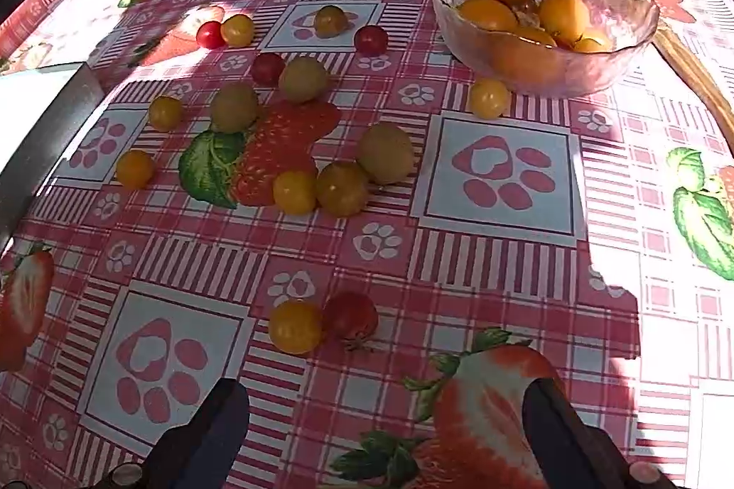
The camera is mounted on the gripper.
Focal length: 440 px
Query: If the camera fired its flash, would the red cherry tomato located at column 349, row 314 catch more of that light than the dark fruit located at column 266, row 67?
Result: Yes
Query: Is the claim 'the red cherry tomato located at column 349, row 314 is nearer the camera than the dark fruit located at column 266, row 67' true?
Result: Yes
